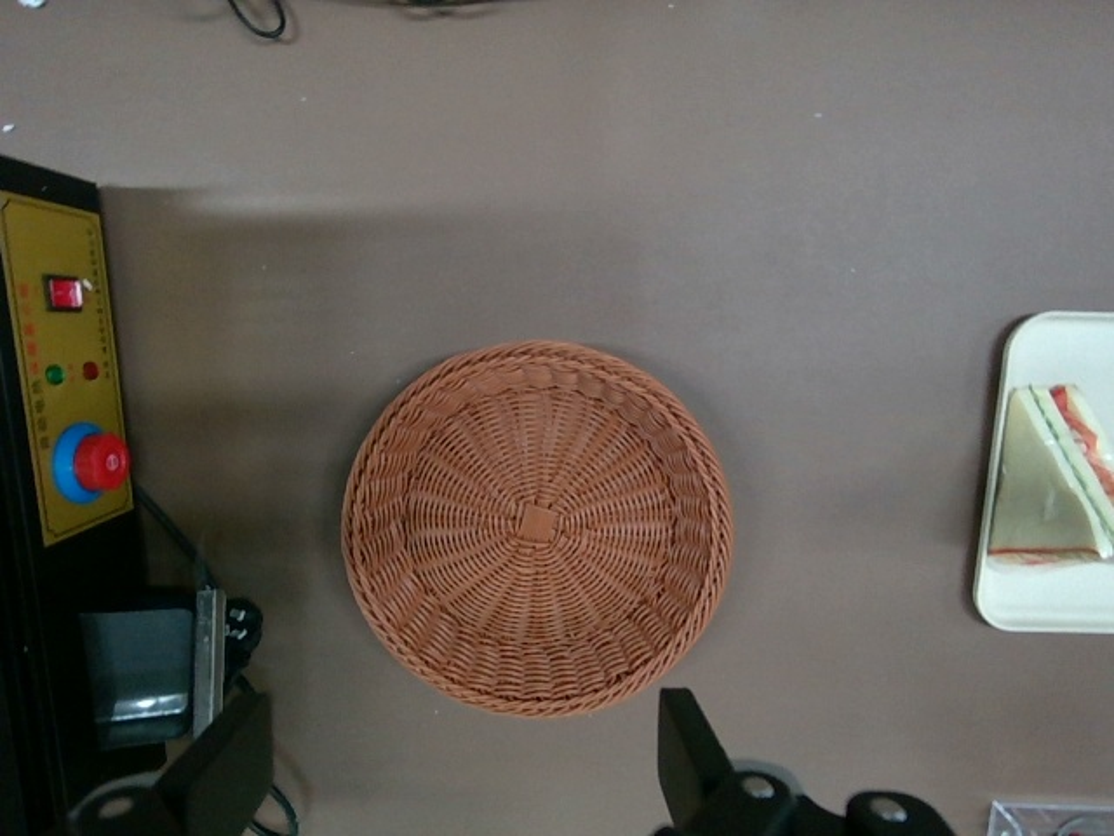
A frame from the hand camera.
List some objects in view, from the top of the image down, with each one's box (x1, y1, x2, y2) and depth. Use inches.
1. black yellow control box: [0, 157, 164, 836], 18.7 in
2. white rectangular plate: [975, 312, 1114, 634], 21.0 in
3. round brown wicker basket: [343, 341, 733, 716], 21.7 in
4. sandwich: [989, 385, 1114, 564], 20.8 in

